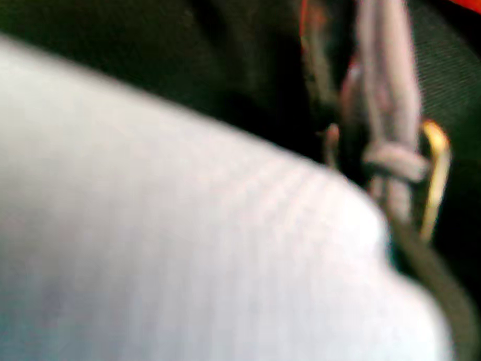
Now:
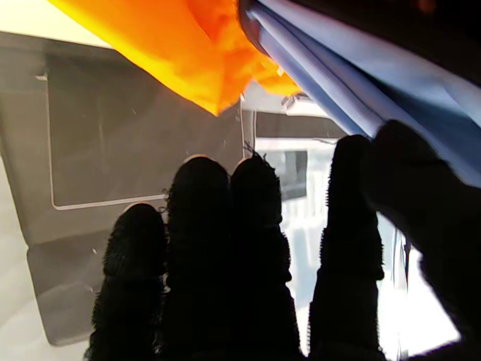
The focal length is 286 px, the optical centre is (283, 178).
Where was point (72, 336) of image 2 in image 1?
out of view
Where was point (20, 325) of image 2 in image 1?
out of view
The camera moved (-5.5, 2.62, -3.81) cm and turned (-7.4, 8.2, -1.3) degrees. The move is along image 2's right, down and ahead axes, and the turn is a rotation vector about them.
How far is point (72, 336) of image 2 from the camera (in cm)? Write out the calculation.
Same point in image 1: out of view, so can't triangulate
Depth ≈ 42.4 cm
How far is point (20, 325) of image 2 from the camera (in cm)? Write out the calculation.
Same point in image 1: out of view, so can't triangulate
Depth ≈ 38.9 cm
